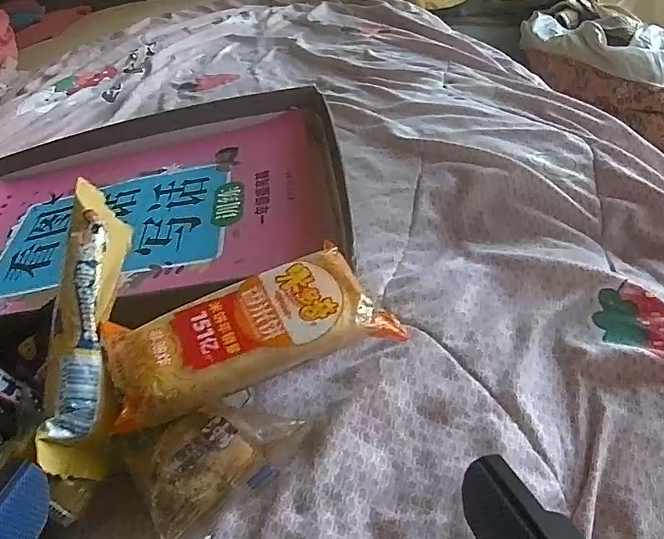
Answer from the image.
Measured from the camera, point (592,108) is 0.35 meters away.
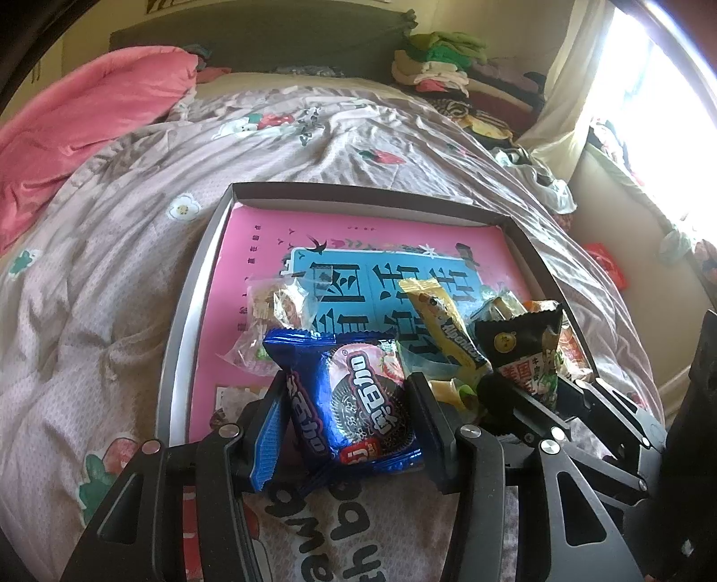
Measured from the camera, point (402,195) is 0.25 meters away.
